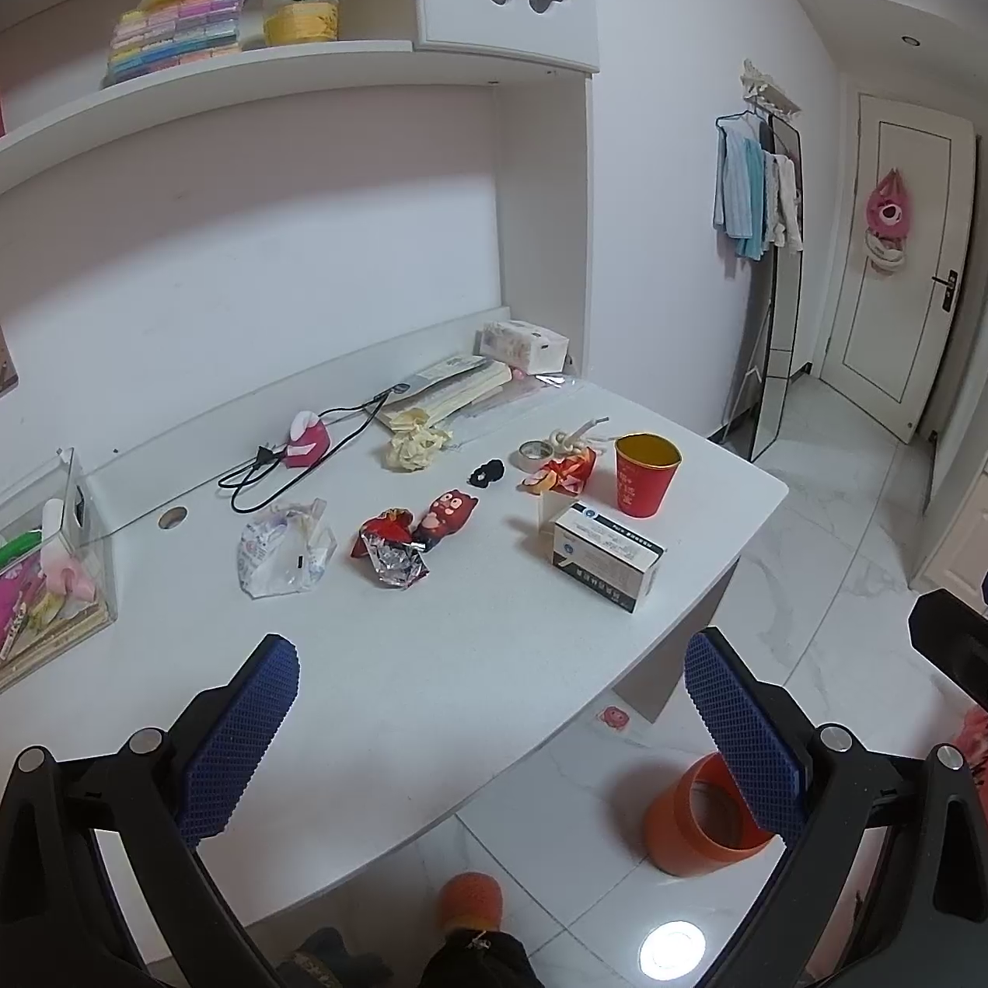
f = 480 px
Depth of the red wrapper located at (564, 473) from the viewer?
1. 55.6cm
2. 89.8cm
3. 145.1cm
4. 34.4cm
1
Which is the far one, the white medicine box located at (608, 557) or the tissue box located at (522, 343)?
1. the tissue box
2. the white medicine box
1
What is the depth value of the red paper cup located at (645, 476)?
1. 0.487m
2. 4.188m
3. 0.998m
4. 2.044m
1
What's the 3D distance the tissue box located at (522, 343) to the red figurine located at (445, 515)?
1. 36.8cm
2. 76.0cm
1
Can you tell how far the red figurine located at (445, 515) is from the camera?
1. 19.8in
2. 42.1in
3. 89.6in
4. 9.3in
1
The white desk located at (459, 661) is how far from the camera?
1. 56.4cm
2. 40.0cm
2
